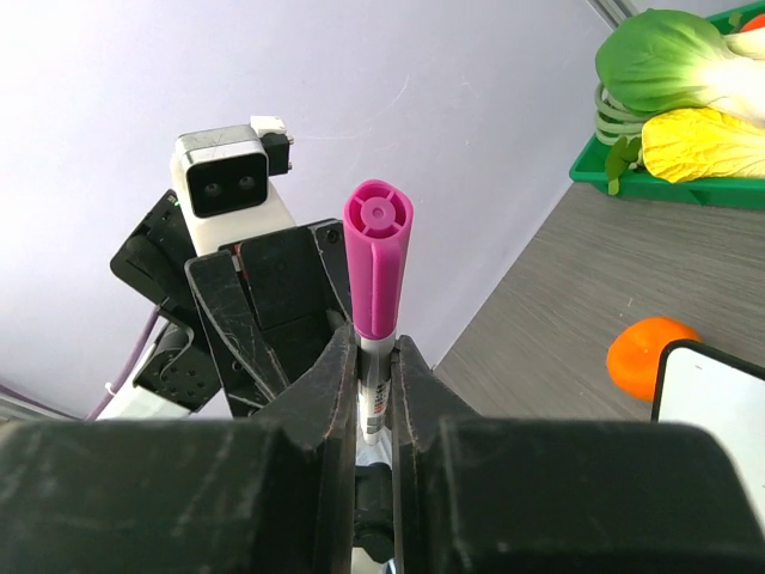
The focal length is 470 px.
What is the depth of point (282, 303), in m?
0.241
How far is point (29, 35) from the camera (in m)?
0.561
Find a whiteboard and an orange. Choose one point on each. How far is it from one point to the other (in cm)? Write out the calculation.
Whiteboard: pixel (713, 395), depth ≈ 28.7 cm
Orange: pixel (634, 355), depth ≈ 43.3 cm
Difference across the image ≈ 2.9 cm
Depth difference = 43.3 - 28.7 = 14.6 cm
Total distance = sqrt(difference across the image^2 + depth difference^2) = sqrt(2.9^2 + 14.6^2) = 14.9 cm
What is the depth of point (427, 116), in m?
0.721
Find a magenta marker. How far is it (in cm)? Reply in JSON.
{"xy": [378, 214], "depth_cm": 8.6}
